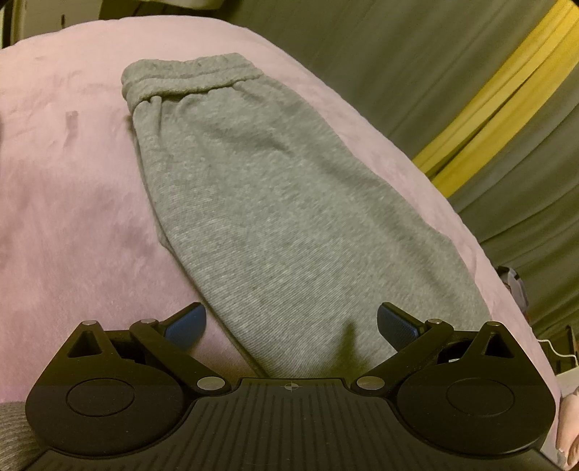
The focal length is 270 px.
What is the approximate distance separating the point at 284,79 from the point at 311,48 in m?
0.892

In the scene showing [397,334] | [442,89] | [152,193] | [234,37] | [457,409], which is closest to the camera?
[457,409]

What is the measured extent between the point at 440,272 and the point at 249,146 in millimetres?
224

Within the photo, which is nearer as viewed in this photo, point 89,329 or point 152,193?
point 89,329

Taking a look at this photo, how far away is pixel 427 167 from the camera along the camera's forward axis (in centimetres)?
102.8

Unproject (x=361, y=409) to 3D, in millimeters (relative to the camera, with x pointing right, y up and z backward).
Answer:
(16, -39, -51)

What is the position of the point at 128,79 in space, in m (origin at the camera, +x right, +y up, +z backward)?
(-0.134, 0.132, -0.165)

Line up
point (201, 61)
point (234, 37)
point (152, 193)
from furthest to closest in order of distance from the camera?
point (234, 37) → point (201, 61) → point (152, 193)

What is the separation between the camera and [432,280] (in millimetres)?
245

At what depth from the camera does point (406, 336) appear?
0.345ft

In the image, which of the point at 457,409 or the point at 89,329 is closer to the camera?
the point at 457,409

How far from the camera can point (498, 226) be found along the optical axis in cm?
96.1

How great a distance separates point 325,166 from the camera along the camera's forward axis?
0.807 feet

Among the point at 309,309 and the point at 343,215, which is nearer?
the point at 309,309

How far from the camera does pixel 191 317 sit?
0.116 meters

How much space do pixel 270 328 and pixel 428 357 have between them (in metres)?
0.101

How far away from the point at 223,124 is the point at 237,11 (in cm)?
141.8

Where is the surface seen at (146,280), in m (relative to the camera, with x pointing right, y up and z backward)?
(-0.085, -0.025, -0.143)

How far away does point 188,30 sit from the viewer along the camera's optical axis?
0.359 meters

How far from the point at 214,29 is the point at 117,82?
30.9 cm

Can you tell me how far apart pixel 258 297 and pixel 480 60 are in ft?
3.761

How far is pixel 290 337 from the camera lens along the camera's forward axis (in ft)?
0.520

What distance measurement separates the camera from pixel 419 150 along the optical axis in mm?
1033
